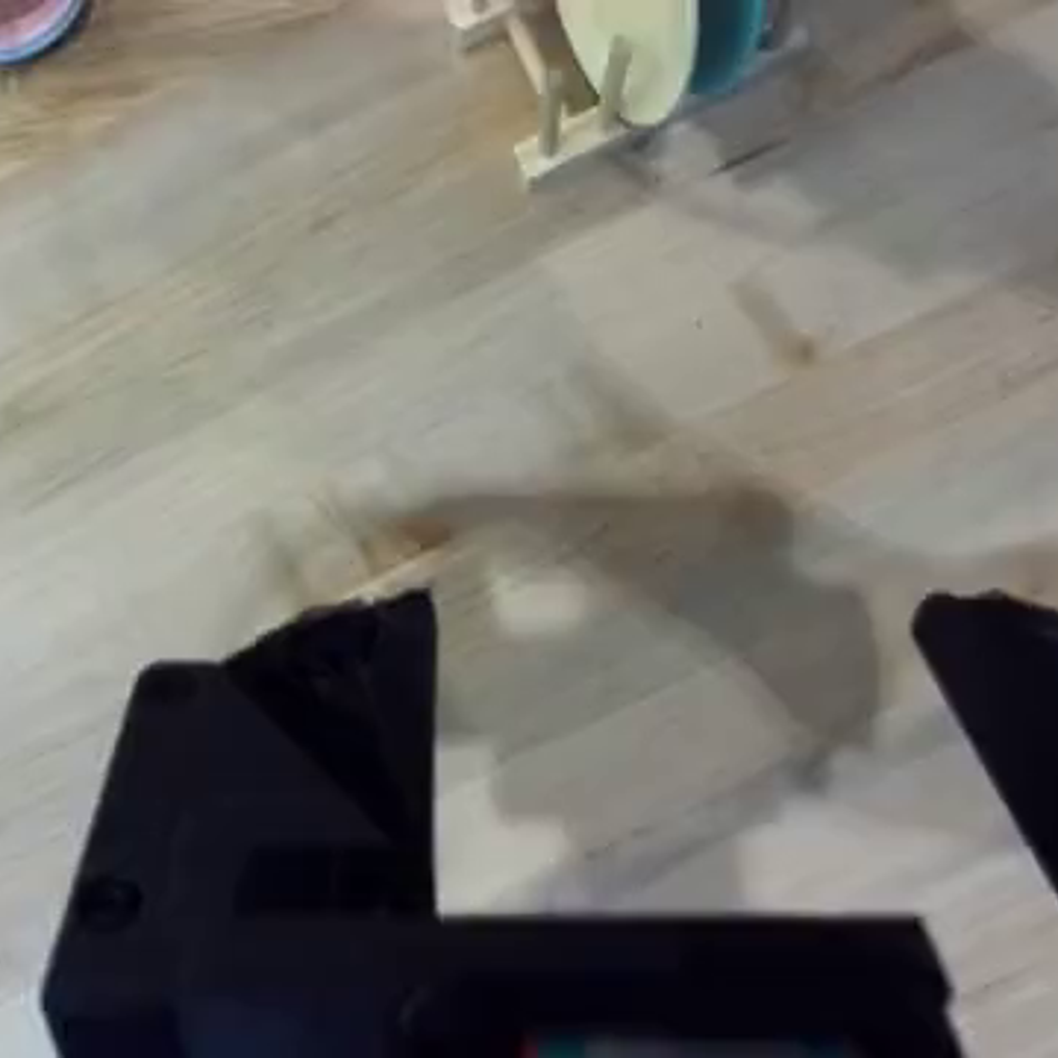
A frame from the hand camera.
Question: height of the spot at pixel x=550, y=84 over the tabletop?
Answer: About 2.0 cm.

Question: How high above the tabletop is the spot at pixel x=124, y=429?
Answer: About 0.0 cm.

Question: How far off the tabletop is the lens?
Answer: About 44.1 cm.

